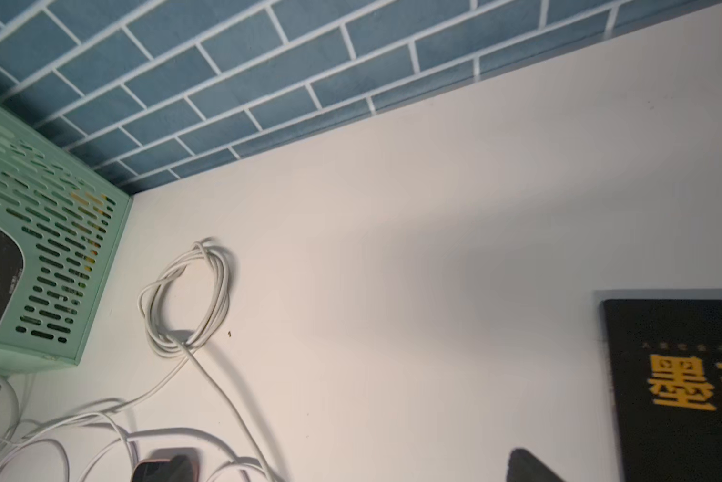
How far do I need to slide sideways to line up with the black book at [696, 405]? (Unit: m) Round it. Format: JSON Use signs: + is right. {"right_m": 0.20}
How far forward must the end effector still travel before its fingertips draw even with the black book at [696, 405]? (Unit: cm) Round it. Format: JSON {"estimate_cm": 7}
